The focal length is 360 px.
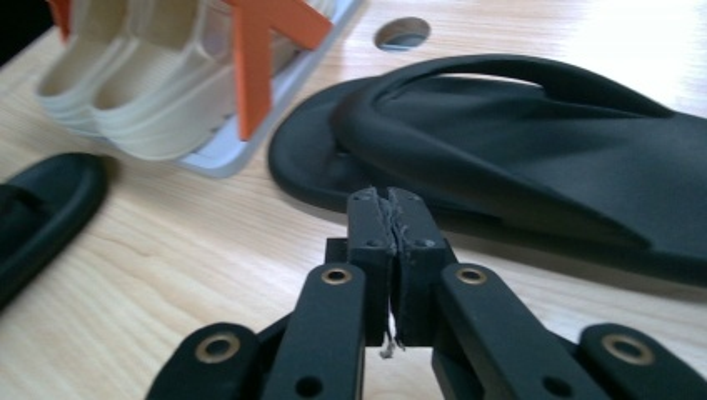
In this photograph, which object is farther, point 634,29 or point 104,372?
point 634,29

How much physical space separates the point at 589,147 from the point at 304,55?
231 mm

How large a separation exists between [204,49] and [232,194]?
0.345ft

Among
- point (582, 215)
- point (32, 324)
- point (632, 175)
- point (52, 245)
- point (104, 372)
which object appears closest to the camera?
point (582, 215)

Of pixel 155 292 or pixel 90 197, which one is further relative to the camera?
pixel 90 197

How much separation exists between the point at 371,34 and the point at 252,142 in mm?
152

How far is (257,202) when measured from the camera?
0.255 meters

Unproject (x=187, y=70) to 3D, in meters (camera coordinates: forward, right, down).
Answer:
(0.258, -0.118, -0.092)

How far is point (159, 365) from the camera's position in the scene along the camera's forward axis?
0.208 meters

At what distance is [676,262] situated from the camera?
15.4 cm

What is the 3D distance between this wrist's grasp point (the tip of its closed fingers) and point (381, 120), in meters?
0.084

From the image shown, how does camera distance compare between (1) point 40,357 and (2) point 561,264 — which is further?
(1) point 40,357

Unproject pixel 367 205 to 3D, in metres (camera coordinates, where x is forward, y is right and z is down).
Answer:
(0.101, 0.004, 0.002)

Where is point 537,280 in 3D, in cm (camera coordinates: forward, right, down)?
(18.1, 9.3, 4.1)

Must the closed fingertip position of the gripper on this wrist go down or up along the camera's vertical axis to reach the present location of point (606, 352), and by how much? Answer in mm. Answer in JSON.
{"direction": "down", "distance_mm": 17}

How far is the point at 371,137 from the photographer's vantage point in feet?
0.600

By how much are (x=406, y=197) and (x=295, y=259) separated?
132 mm

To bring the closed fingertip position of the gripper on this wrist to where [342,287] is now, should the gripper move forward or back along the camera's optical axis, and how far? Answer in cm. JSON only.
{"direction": "back", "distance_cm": 4.4}

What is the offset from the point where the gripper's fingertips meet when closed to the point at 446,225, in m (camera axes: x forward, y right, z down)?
(0.088, 0.043, 0.008)

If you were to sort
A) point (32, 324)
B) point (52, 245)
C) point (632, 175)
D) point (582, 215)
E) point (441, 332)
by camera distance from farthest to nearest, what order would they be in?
point (52, 245)
point (32, 324)
point (632, 175)
point (582, 215)
point (441, 332)

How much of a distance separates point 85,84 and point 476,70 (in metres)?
0.293

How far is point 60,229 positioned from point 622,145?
1.223 ft

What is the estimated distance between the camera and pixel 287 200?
0.817 feet

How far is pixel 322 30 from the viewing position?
31.9cm

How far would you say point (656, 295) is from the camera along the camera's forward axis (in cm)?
16.5

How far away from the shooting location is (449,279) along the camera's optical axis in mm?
72

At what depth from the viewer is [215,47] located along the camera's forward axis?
26.3 centimetres
